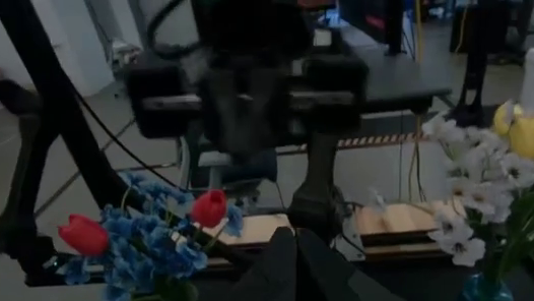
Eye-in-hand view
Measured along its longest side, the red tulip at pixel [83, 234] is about 4.3 centimetres.
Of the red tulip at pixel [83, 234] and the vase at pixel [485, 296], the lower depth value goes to the red tulip.
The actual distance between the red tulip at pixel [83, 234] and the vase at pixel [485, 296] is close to 49.9 centimetres.
